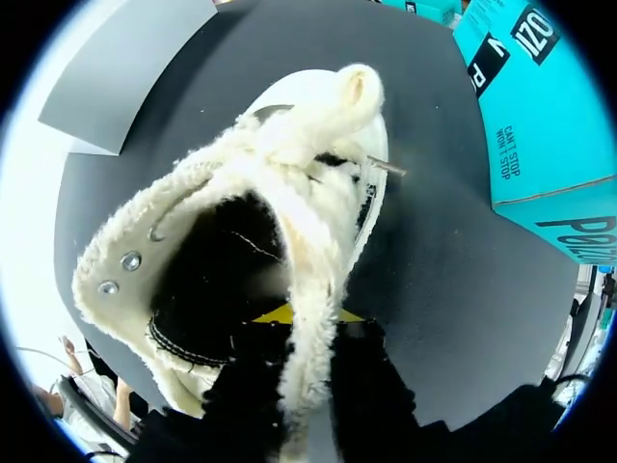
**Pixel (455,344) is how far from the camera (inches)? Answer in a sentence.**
Looking through the camera, pixel (455,344) is about 4.8 inches away.

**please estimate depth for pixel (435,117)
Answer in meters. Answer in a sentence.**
The distance between the lens and pixel (435,117) is 0.130 meters.

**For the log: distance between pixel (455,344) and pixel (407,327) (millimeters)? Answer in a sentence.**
As the crow flies, pixel (455,344) to pixel (407,327) is 62 millimeters.

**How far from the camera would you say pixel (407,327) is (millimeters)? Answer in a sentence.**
In this image, the depth of pixel (407,327) is roughly 126 millimeters.

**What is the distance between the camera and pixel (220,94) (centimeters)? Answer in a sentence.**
The z-distance from the camera to pixel (220,94) is 14.4 centimeters.

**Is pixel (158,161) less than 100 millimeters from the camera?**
No.

